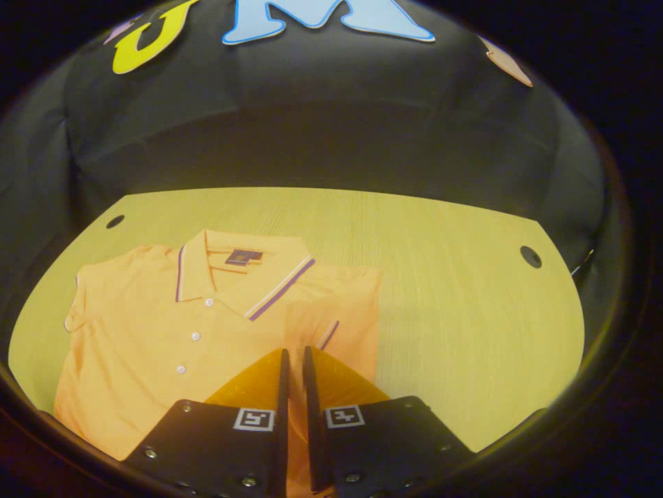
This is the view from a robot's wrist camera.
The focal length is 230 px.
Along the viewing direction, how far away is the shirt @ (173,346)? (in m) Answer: 0.149 metres.
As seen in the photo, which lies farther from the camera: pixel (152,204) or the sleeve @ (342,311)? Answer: Pixel (152,204).
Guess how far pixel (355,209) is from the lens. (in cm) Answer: 34.3 centimetres.
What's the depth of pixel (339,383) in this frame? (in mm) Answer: 96 millimetres.
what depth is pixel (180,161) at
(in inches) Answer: 14.6 inches.
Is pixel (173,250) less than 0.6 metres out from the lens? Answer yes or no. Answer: Yes.
